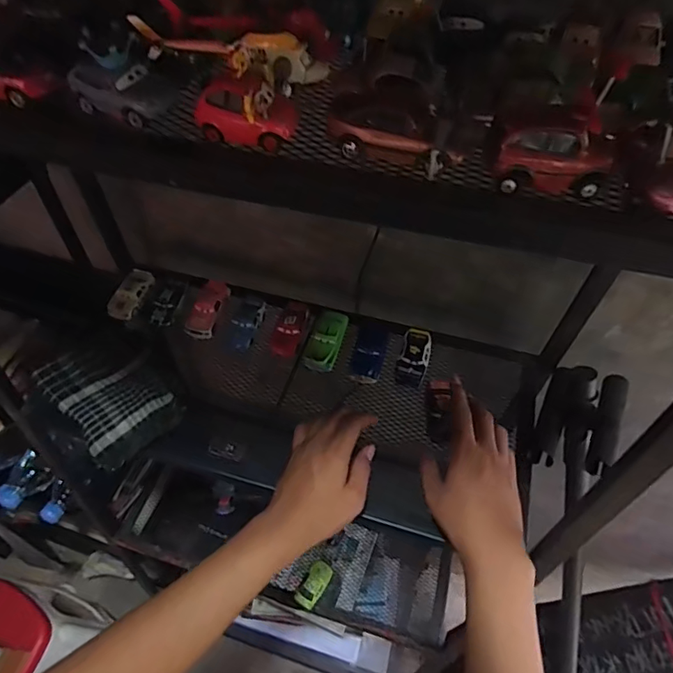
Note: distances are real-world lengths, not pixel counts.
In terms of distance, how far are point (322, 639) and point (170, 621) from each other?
869mm

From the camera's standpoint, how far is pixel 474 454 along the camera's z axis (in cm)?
44.3

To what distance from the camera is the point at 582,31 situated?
0.954ft

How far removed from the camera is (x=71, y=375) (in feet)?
1.737

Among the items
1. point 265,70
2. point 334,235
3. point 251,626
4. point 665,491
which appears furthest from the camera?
point 251,626

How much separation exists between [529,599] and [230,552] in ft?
0.798

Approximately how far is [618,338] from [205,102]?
20.66 inches

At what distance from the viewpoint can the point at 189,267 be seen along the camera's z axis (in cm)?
73.6

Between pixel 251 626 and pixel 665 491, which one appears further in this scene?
pixel 251 626

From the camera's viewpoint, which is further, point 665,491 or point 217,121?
point 665,491

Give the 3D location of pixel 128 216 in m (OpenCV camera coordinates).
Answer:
(-0.275, -0.158, 0.642)

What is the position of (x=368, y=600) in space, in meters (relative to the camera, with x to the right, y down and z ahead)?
(0.069, 0.599, 1.112)

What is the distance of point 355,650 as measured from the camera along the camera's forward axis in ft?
3.625

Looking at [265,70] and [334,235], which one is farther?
[334,235]

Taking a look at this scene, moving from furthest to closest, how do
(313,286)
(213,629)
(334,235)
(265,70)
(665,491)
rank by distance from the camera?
(665,491) → (313,286) → (334,235) → (213,629) → (265,70)

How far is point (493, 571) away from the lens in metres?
0.394

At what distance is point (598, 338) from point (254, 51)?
1.642 ft

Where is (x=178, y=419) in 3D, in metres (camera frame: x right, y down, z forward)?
(-0.172, 0.090, 0.527)

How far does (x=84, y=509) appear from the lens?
2.762 feet

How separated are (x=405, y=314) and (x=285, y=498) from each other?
30.4 centimetres

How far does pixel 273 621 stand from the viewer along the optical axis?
1087mm

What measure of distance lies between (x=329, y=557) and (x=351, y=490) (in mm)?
768

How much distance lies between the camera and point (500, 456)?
0.459 metres
